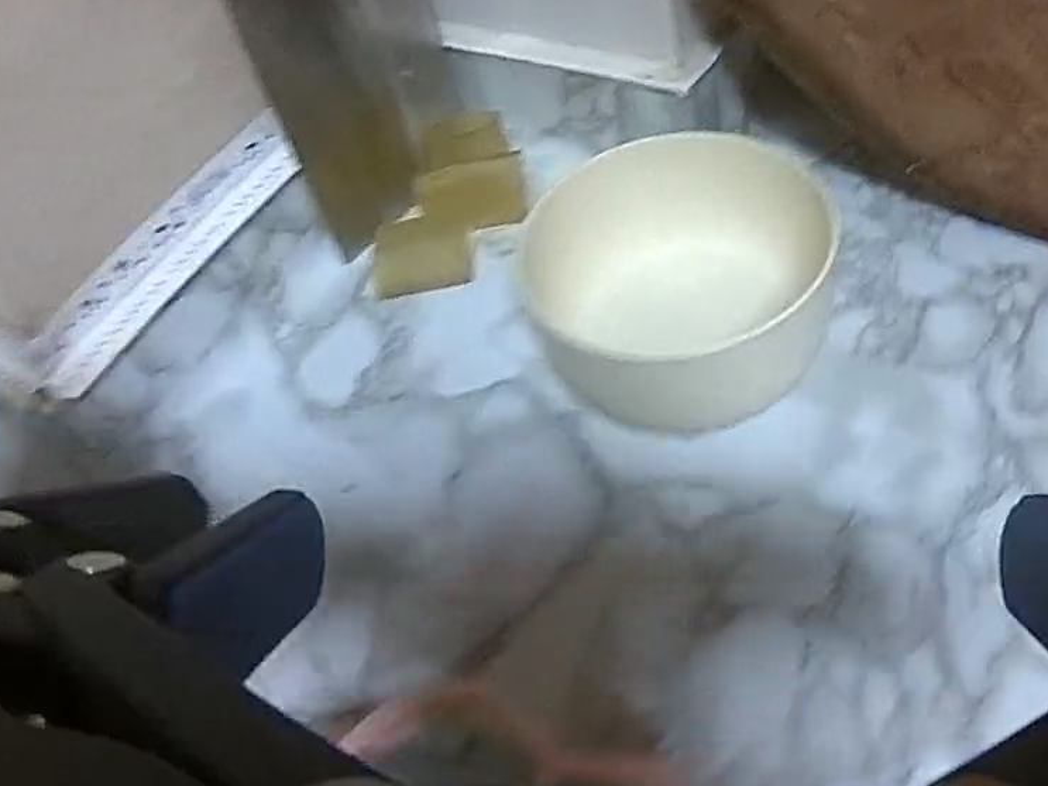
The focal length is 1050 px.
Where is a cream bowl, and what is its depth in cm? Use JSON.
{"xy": [677, 267], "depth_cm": 42.6}
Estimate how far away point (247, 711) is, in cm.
6.6
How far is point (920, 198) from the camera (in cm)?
44.7
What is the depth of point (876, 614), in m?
0.314
